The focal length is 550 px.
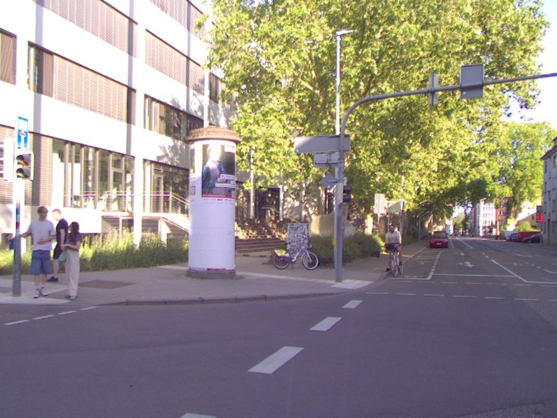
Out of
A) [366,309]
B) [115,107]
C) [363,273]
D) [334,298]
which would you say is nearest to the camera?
[366,309]

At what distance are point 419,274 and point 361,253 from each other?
723 cm

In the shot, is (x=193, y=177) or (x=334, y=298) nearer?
(x=334, y=298)

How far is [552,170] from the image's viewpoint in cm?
8237

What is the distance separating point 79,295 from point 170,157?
24.9 metres

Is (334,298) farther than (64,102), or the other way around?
(64,102)

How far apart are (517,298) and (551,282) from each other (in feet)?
16.6

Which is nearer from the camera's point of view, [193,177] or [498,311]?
[498,311]

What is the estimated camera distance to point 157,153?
3384 centimetres

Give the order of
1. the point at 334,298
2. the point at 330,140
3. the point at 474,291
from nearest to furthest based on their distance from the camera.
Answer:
the point at 334,298 < the point at 474,291 < the point at 330,140

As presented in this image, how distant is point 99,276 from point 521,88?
18374mm

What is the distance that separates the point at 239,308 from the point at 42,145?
57.3 ft

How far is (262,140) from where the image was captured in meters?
25.6

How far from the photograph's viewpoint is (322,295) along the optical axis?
43.1ft

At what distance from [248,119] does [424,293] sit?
11.4m

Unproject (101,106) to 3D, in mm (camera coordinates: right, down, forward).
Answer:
(-9299, -5185, 28401)

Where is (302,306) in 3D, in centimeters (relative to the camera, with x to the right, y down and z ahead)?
(45, 183, 1083)

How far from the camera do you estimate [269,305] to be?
10865 mm

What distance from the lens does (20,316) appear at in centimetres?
869

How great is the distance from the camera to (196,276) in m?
15.3

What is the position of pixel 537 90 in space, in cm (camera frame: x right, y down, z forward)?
(1048, -461, 2375)

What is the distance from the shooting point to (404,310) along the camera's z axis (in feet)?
34.7

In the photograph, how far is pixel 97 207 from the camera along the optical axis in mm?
27851
